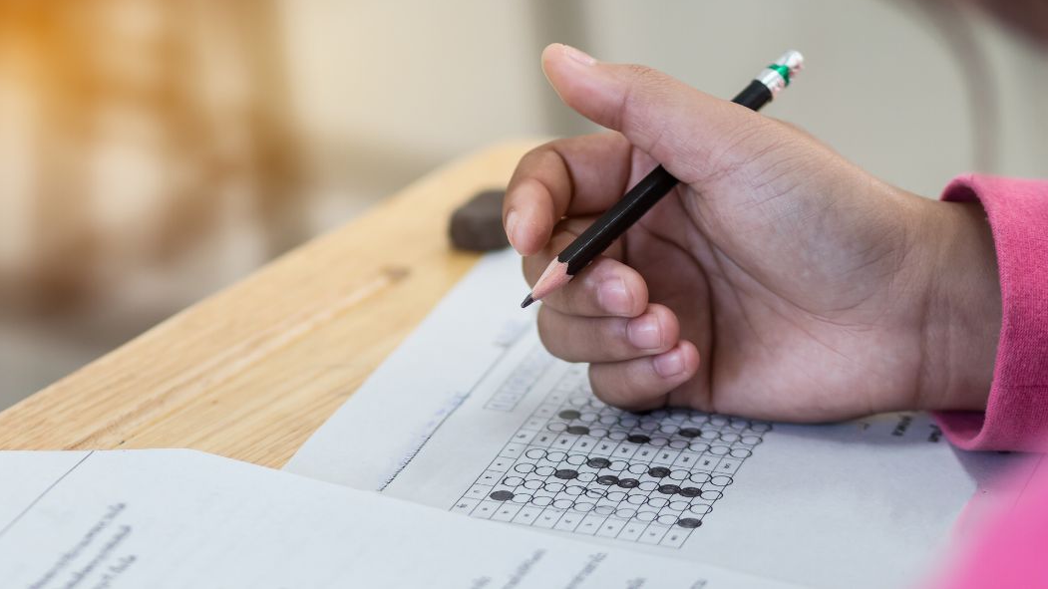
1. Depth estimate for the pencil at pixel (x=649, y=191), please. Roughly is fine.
49cm.
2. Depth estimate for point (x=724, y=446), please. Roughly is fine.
47cm.
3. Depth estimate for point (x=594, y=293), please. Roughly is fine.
47cm.
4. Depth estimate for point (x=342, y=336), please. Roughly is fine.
54cm.
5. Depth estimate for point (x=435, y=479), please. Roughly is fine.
45cm.
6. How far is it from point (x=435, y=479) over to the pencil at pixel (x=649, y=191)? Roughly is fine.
10cm.
